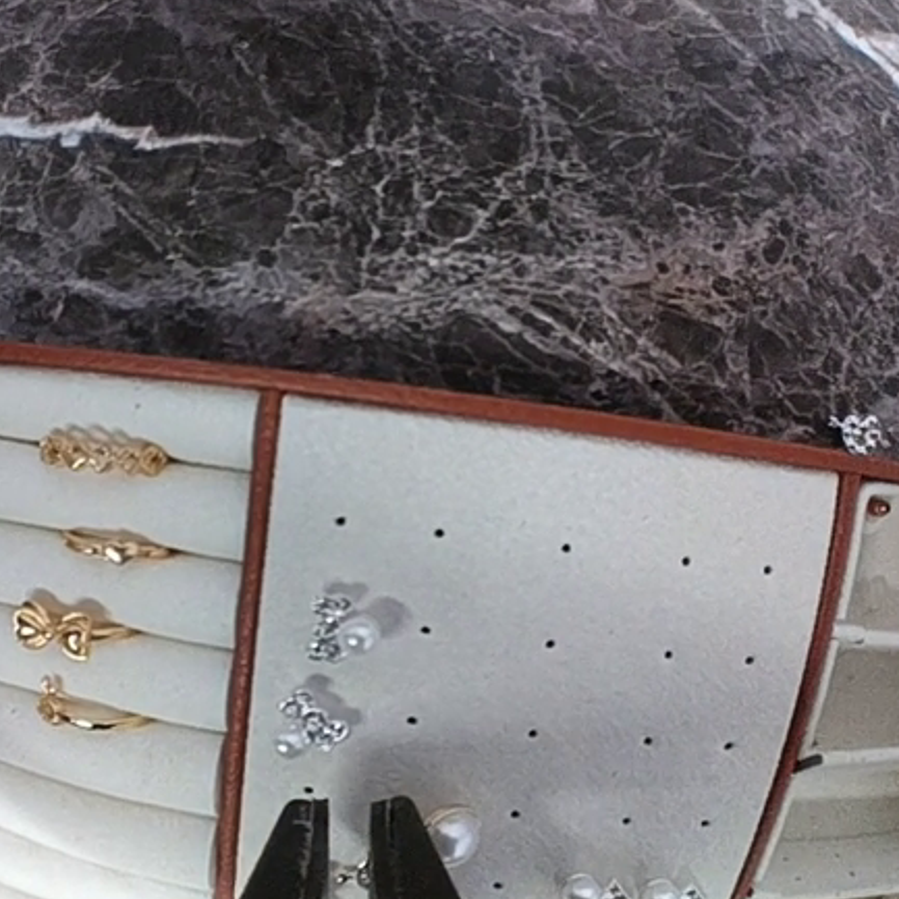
Input: In this gripper-camera shot, is the small silvery earring at x=345, y=632 positioned more than 6 cm from the fingertips, measured point to point?
Output: no
Input: Which direction in the image, down or up, should the round pearl stud at x=455, y=827 be moved toward the small silvery earring at x=345, y=632?
Output: up
Input: Say right or left: where are the gripper jaws relative to the round pearl stud at x=455, y=827 in the photo?
Output: left
